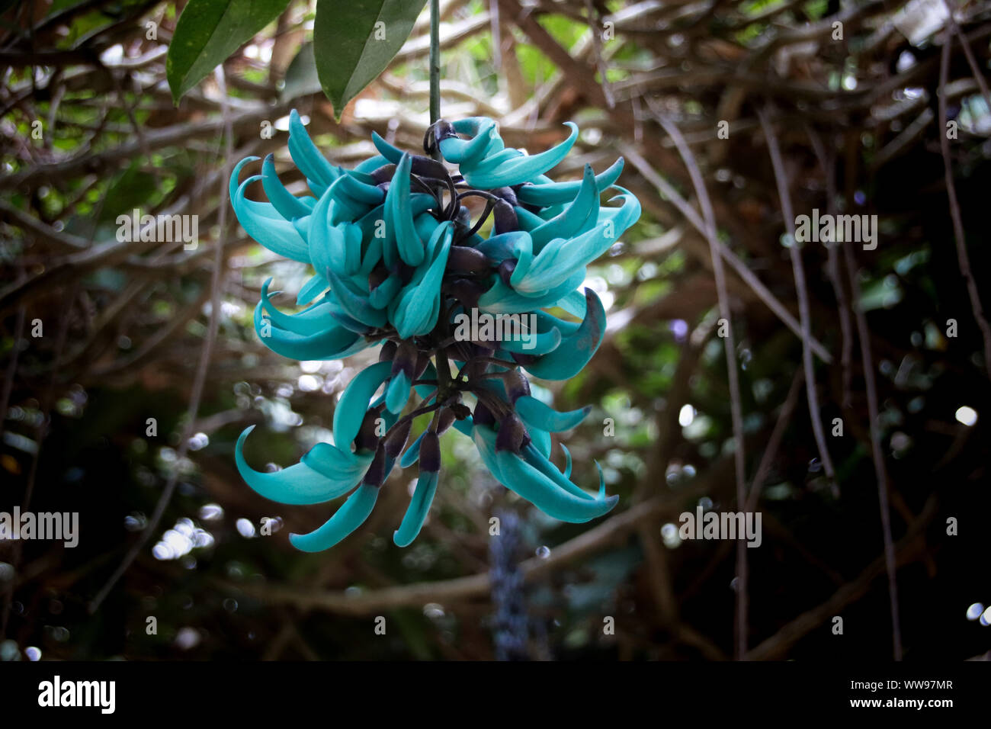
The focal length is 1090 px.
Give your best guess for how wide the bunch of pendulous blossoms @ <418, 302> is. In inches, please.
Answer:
8.5in
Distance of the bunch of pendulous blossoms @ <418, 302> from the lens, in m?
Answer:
0.519m
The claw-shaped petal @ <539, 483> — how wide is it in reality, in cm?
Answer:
2.1cm
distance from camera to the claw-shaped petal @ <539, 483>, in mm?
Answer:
539mm
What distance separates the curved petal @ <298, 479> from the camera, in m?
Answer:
0.535m
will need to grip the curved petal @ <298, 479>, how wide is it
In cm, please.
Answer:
2.4cm
